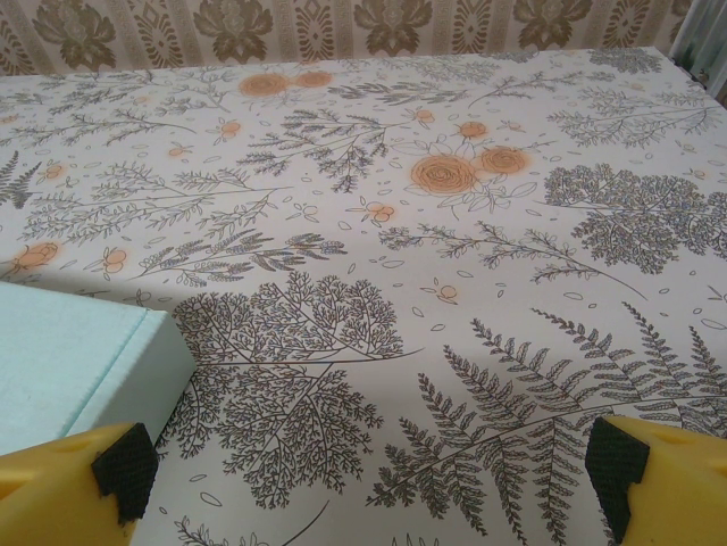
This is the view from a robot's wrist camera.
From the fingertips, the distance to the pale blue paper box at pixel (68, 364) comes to 111 mm.
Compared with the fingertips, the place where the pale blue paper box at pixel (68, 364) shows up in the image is higher.
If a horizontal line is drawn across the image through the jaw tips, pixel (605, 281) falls above it.
